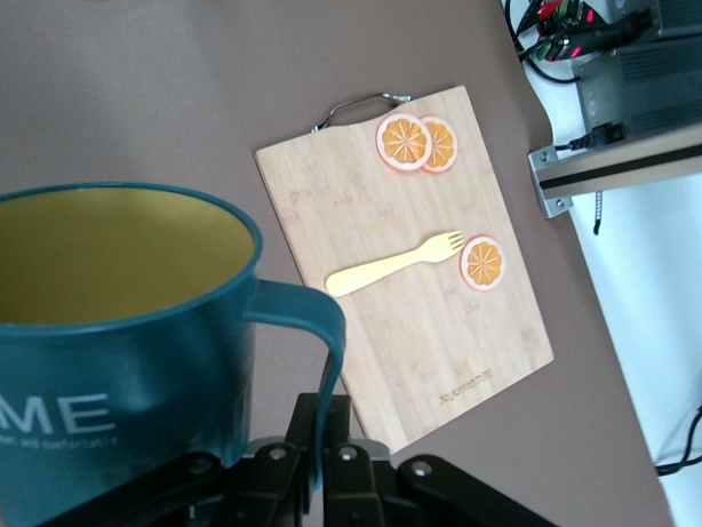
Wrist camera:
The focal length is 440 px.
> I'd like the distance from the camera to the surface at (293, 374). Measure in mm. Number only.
435
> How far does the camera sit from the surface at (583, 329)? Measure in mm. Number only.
549
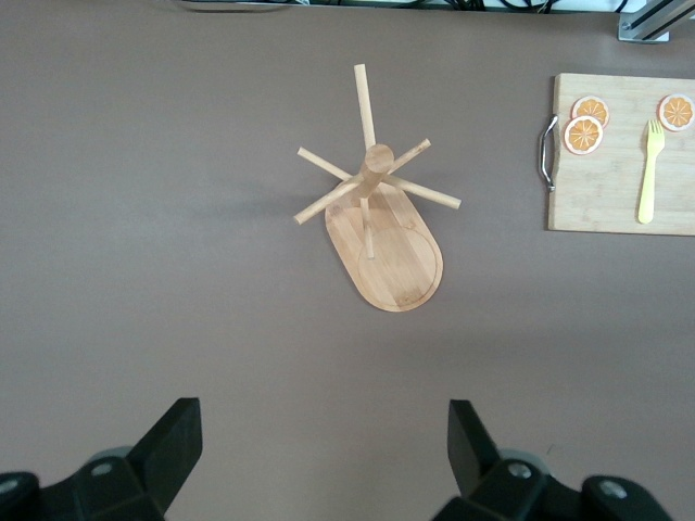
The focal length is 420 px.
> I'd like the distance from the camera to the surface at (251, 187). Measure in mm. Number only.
630
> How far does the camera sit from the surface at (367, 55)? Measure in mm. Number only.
633
